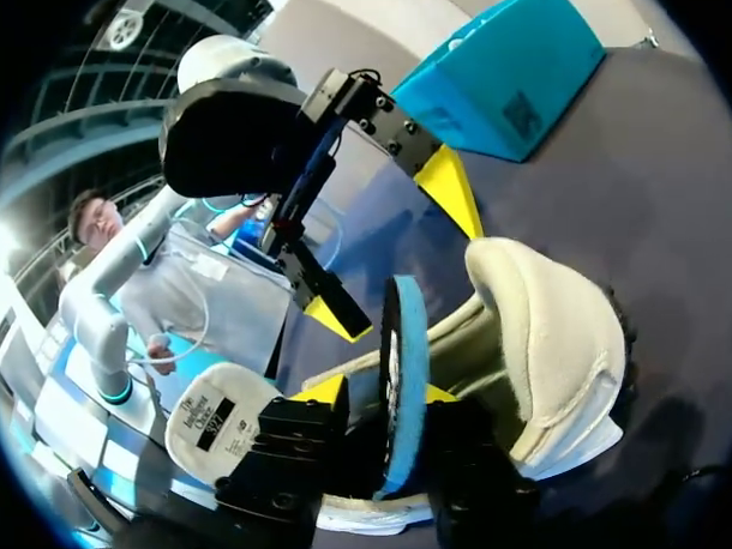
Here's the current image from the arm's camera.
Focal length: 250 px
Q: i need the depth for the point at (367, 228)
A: Looks like 54.3 cm.
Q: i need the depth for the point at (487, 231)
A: Looks like 22.5 cm.
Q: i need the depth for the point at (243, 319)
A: Looks like 76.3 cm.
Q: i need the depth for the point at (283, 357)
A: Looks like 60.0 cm.
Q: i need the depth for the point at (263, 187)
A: Looks like 14.6 cm.
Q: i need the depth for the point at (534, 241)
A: Looks like 17.2 cm.
